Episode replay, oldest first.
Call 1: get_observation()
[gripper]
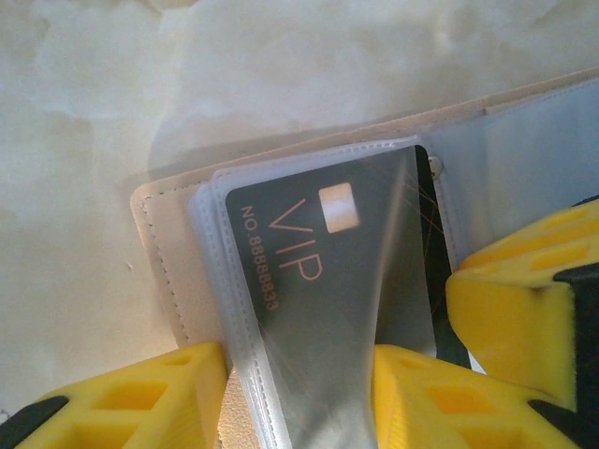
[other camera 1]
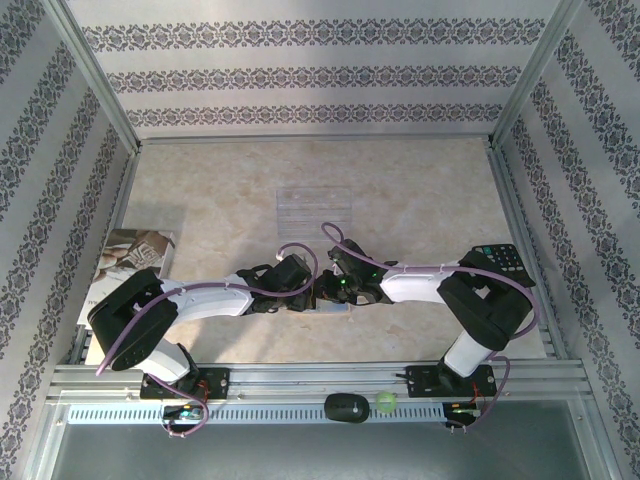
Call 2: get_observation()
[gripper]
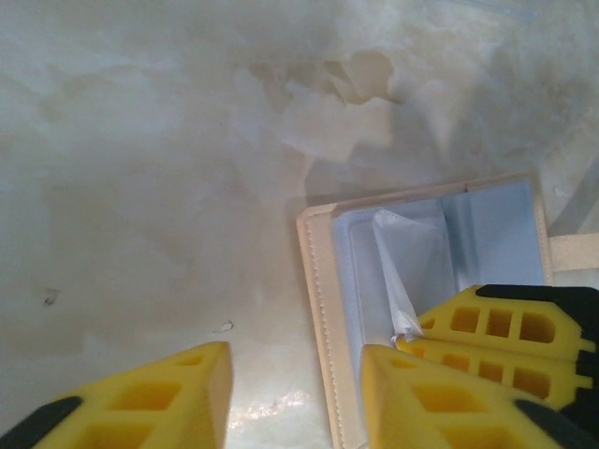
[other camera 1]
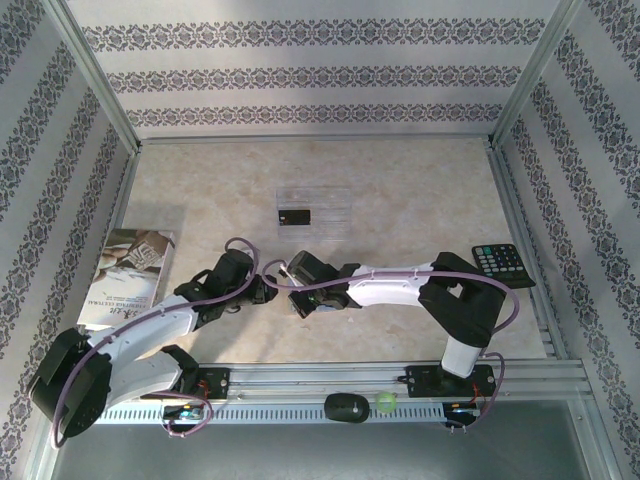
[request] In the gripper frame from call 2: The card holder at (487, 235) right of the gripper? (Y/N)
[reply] Y
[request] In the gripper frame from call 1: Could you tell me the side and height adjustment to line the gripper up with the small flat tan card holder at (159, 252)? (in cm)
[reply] left 3.5, up 2.5
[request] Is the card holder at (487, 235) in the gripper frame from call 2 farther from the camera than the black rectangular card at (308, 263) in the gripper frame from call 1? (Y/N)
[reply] Y
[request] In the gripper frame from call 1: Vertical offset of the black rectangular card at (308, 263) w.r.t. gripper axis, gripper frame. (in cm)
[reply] up 2.5
